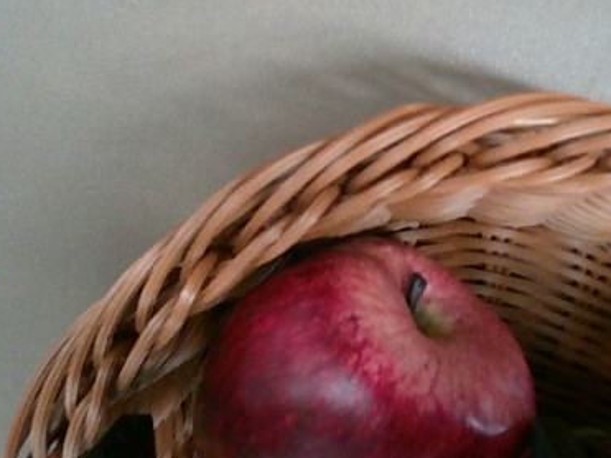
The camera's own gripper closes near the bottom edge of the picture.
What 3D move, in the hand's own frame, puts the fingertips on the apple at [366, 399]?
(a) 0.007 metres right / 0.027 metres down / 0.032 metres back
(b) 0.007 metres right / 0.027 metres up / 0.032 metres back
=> (b)
